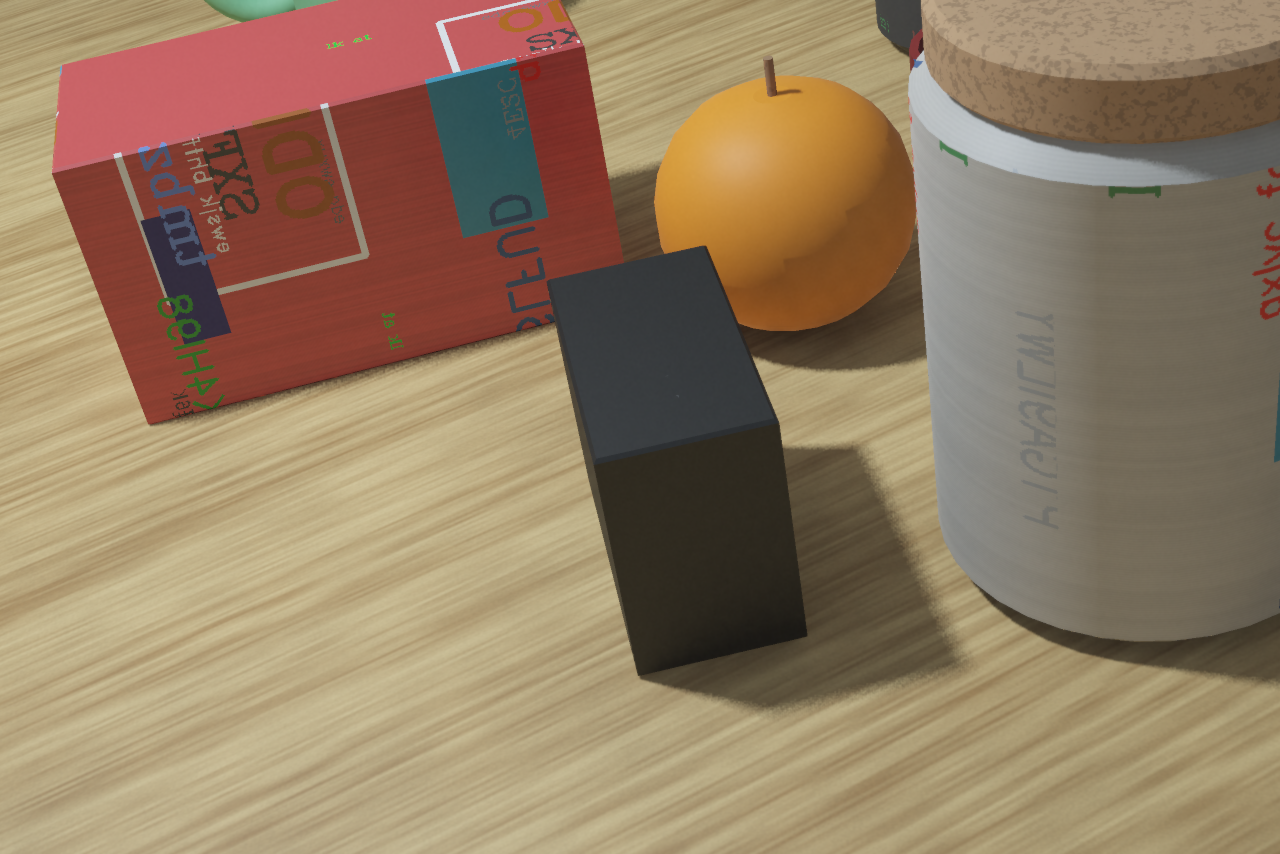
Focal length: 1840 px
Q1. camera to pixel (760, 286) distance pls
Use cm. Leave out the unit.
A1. 46.1

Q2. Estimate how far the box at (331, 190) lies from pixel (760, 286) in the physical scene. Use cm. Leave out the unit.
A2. 11.4

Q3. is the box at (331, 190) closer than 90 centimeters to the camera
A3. yes

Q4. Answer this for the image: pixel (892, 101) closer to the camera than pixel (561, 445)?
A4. no

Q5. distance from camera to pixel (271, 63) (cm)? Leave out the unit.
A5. 48.9

